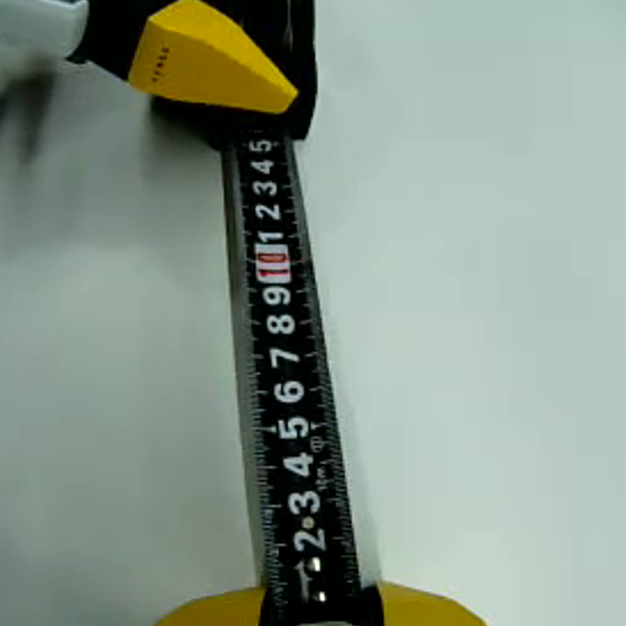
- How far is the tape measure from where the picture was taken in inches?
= 5
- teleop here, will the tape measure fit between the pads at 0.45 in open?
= no
